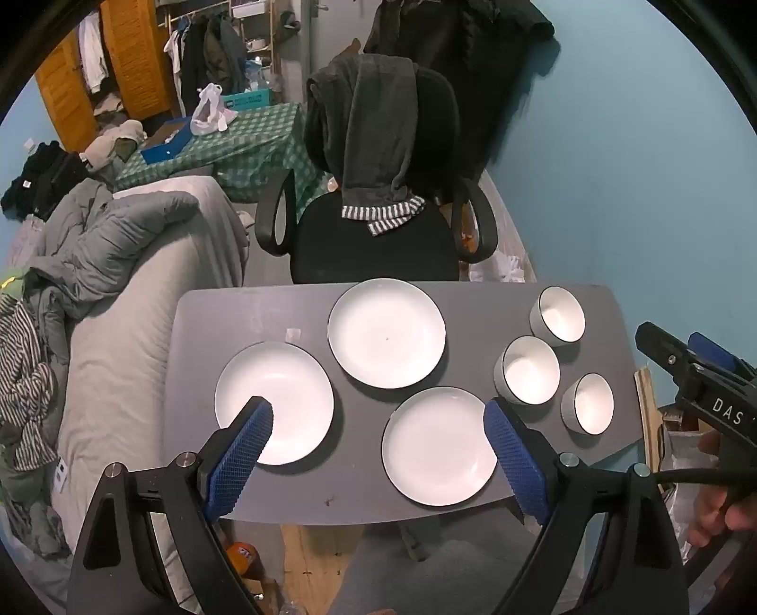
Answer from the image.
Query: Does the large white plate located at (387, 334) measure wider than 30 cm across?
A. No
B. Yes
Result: A.
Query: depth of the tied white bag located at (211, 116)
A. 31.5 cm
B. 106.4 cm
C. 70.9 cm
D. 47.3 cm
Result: B.
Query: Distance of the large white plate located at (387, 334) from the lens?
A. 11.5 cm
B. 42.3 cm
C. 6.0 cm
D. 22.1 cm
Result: B.
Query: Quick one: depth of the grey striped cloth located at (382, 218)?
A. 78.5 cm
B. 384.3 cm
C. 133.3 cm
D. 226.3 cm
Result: A.
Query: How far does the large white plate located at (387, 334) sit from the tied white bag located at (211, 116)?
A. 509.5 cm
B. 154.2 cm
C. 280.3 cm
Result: B.
